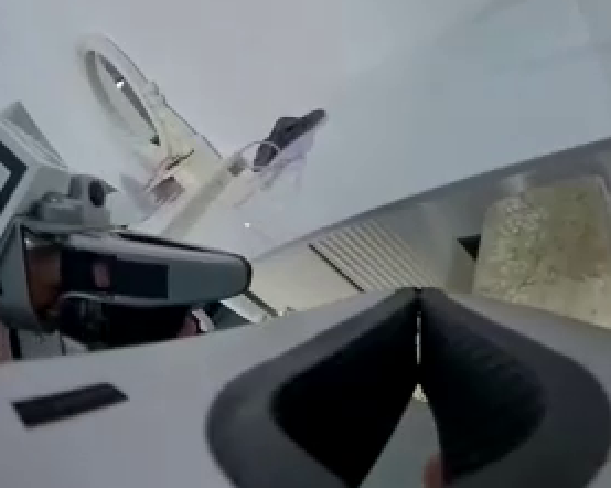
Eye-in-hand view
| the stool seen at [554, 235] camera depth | 18.5in |
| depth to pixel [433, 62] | 18.9in |
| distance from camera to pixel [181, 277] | 8.1in |
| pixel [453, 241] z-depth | 26.3in |
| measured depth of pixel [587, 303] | 15.1in |
